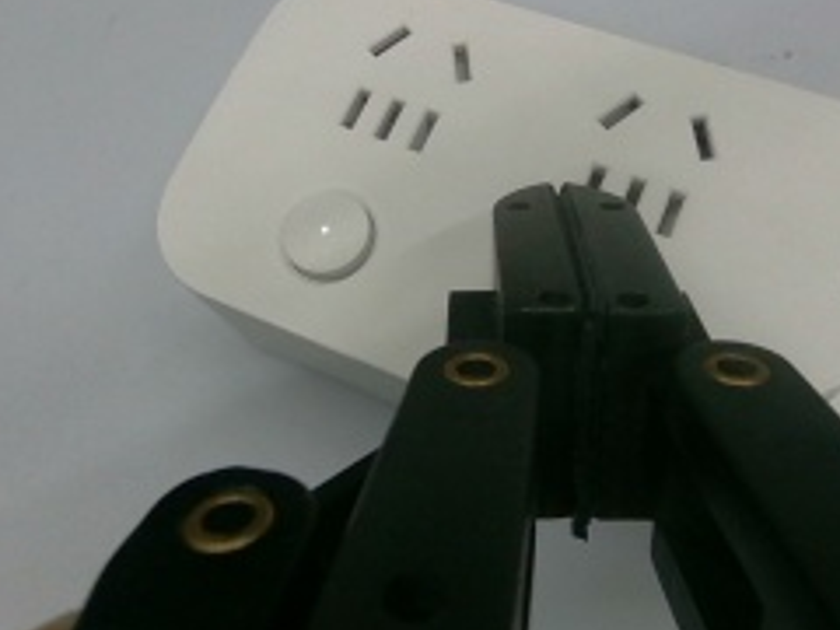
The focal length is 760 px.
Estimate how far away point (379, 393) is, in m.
0.14
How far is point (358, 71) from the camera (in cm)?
13.6
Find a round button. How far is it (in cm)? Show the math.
Position in the image: (327, 225)
Endpoints: (281, 234), (372, 234)
Apparent size = 372 - 281 = 91 px
Physical size ~ 1.5 cm
Distance = focal length * physical size / apparent size = 760 * 1.5 / 91 = 12.5 cm
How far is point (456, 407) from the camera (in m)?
0.07
